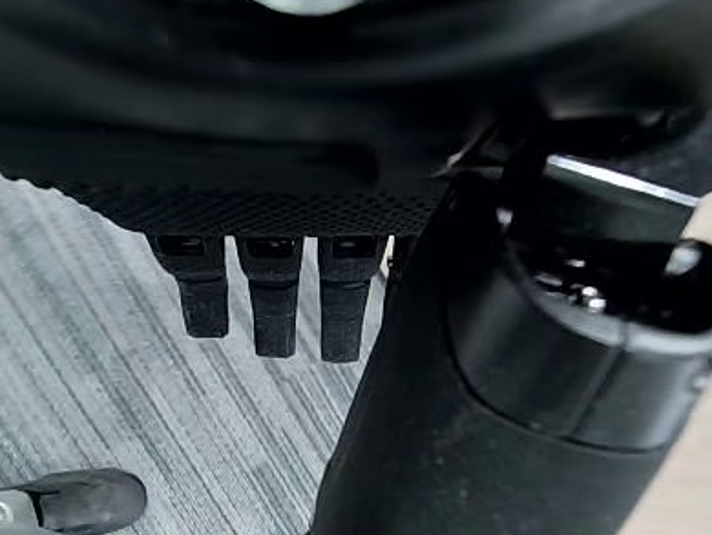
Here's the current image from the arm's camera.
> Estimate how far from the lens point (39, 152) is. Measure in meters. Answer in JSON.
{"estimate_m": 0.062}
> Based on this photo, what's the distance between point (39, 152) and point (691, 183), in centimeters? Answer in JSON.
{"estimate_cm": 6.9}
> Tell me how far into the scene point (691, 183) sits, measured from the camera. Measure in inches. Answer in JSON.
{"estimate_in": 2.4}
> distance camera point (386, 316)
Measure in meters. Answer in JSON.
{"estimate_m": 0.069}
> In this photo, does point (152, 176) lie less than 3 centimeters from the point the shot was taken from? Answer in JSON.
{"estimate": false}
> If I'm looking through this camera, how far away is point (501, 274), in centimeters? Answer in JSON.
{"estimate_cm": 5.5}
